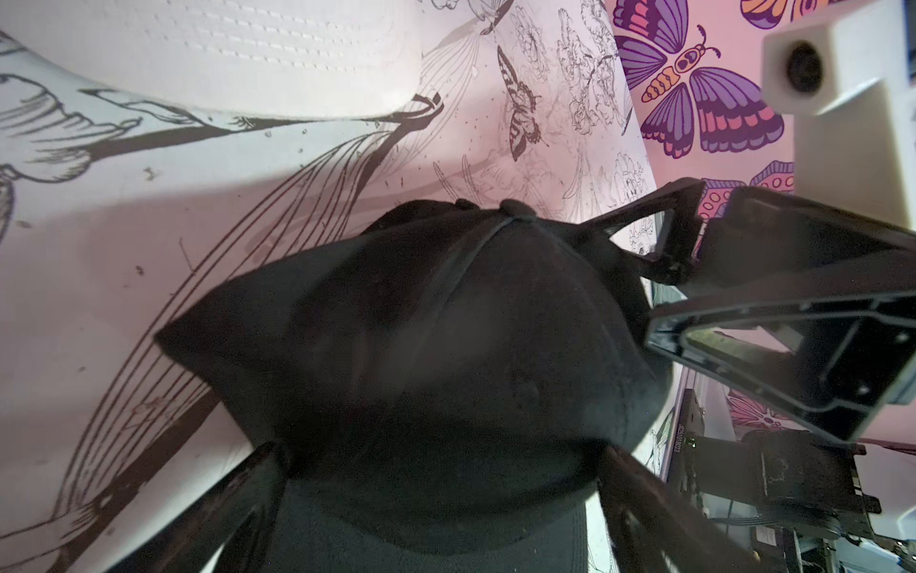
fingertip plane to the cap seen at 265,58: 7.6 centimetres
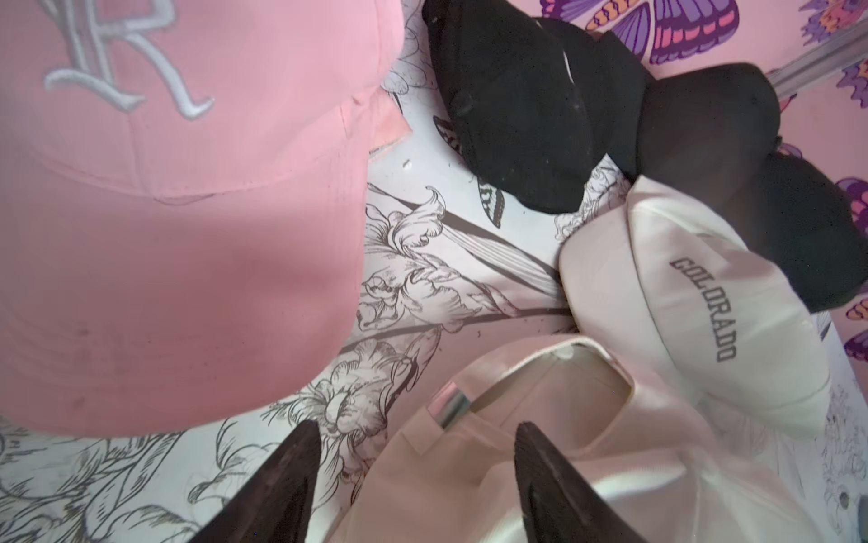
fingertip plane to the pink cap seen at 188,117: 4.4 centimetres
